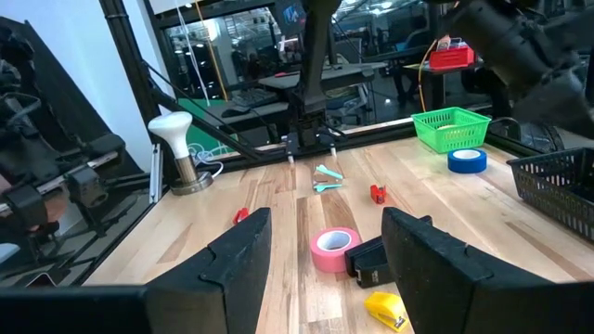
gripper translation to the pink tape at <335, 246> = Right: 1.1 inches, down: 6.3 inches, forward: 8.4 inches.
